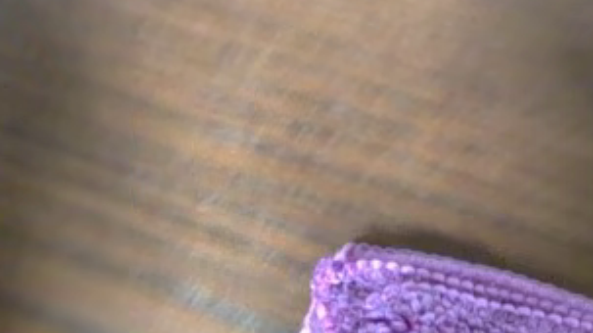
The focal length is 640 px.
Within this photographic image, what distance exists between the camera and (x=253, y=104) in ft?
0.437

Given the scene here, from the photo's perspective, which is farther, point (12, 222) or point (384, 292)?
point (12, 222)

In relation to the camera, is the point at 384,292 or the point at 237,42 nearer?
the point at 384,292

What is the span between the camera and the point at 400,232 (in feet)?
0.405

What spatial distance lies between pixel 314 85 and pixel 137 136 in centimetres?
3.7

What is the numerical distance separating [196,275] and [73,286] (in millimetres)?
23

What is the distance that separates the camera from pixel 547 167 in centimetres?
12.5

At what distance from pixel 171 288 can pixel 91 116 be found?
0.039 m

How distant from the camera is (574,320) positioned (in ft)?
0.351

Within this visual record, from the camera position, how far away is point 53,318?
12.4cm

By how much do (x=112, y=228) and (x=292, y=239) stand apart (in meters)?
0.035

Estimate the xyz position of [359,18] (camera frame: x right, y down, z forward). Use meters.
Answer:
(0.014, -0.032, 0.137)

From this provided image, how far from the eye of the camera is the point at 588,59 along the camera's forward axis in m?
0.130

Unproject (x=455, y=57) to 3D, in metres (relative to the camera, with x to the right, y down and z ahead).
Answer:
(0.034, -0.023, 0.133)

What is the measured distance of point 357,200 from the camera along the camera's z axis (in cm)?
12.6

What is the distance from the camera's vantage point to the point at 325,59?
13.5cm

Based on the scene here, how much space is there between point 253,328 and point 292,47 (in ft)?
0.190

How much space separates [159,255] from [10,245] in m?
0.029

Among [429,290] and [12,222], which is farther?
[12,222]

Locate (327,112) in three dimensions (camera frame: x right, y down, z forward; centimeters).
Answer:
(0.7, -1.1, 13.1)

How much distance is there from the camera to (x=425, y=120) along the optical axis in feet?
0.425
